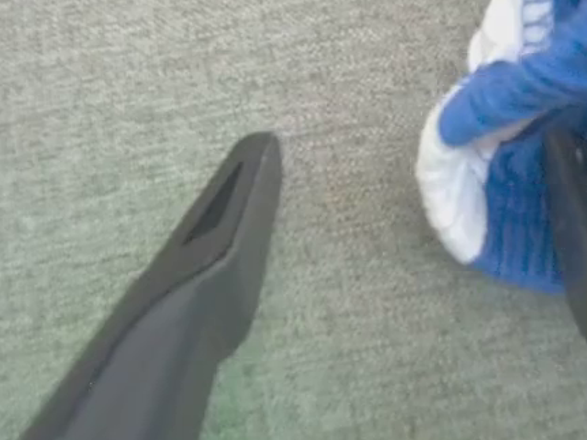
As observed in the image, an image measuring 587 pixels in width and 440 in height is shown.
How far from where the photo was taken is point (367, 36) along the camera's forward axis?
0.355 feet

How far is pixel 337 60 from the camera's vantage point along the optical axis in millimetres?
108

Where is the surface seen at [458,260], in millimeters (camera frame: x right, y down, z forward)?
(26, 6, 103)

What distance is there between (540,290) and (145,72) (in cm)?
7.2

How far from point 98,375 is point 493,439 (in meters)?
0.059

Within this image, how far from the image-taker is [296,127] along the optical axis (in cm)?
10.8

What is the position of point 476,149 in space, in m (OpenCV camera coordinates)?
(0.025, -0.010, 0.090)

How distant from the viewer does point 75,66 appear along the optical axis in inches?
4.45

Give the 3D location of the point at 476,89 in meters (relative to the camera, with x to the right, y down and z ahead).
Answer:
(0.023, -0.016, 0.080)

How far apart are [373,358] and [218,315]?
2.9 cm

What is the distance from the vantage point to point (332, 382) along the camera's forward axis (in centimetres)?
10.4

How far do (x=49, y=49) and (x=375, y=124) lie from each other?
0.056 m

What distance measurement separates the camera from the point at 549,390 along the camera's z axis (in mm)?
101

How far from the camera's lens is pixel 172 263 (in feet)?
0.283

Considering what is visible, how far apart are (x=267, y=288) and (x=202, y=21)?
0.046 metres

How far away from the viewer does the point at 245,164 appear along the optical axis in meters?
0.100

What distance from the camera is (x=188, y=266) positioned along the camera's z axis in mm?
85
